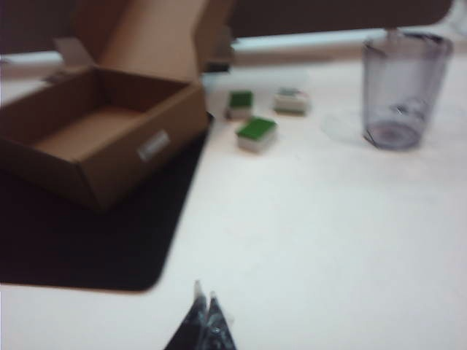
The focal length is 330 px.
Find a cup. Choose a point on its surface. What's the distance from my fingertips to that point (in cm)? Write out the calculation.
Where the fingertips would meet: pixel (206, 303), depth: about 9.6 cm
Cup: pixel (403, 89), depth: about 32.0 cm
Ahead = object depth - fingertip depth = 32.0 - 9.6 = 22.4 cm
Right of the fingertips: about 16.7 cm
Down from the fingertips: about -11.8 cm
Straight-line distance = sqrt(ahead^2 + right^2 + down^2) = sqrt(22.4^2 + 16.7^2 + (-11.8)^2) = 30.3 cm
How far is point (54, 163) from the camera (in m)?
0.300
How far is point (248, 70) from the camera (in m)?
0.602
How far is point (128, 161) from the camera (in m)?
0.324
